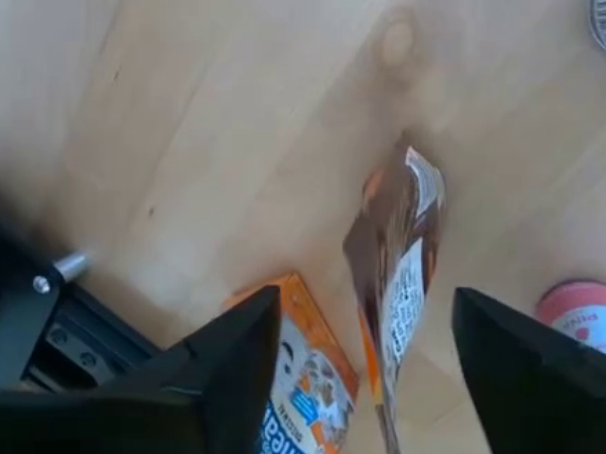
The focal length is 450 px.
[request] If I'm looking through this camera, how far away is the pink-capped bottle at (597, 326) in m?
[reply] 0.149m
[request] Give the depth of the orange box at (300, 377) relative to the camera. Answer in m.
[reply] 0.186m
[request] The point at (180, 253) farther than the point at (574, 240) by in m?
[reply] 0.062m
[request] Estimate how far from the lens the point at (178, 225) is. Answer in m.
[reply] 0.226m
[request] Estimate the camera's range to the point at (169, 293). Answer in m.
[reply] 0.245m
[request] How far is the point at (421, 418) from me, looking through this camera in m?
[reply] 0.227m
